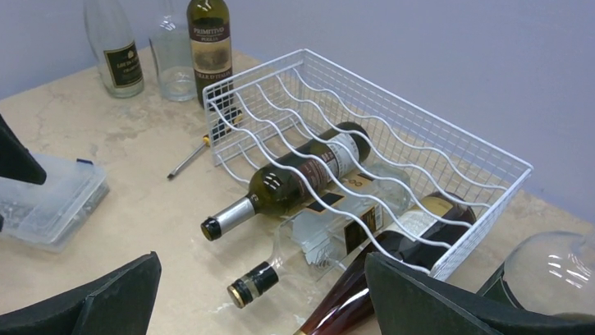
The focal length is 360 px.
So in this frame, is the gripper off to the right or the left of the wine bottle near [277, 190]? left
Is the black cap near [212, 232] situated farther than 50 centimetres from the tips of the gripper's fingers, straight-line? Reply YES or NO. NO
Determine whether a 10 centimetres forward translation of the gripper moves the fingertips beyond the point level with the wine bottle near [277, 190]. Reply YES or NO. NO
